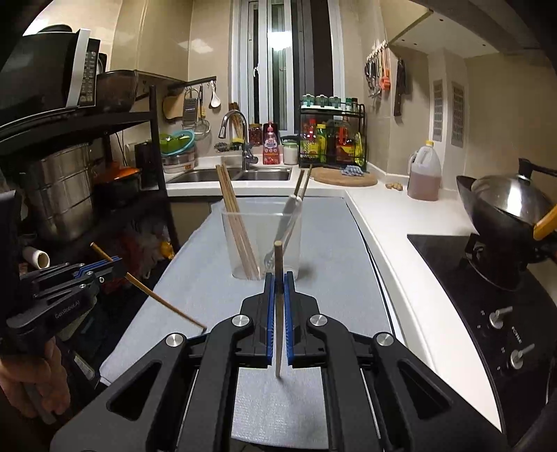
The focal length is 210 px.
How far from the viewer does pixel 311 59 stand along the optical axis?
1109mm

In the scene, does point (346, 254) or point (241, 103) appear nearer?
point (346, 254)

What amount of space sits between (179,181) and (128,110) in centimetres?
55.6

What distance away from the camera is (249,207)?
415mm

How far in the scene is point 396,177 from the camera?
2.846 ft

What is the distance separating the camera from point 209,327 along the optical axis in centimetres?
32.1

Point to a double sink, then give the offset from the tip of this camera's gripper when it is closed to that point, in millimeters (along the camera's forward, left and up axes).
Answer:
[243,173], offset (1083, 203, 353)

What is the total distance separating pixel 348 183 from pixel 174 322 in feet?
2.677

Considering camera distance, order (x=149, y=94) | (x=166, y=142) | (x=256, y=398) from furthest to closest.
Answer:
(x=166, y=142) → (x=149, y=94) → (x=256, y=398)

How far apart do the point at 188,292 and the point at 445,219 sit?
79.1cm

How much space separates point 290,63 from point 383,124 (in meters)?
0.815

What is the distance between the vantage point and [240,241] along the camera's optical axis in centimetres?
41.1

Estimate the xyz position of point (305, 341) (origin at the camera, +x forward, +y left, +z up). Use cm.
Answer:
(7.1, -1.0, -4.2)

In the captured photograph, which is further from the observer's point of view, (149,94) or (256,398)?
(149,94)

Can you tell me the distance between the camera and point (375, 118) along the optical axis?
941 mm

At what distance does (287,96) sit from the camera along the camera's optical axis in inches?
49.44

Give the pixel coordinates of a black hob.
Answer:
(463, 271)

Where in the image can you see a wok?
(493,223)

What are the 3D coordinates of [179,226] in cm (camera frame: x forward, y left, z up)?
(100.2, 49.7, 0.8)

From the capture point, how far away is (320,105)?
3.515 ft
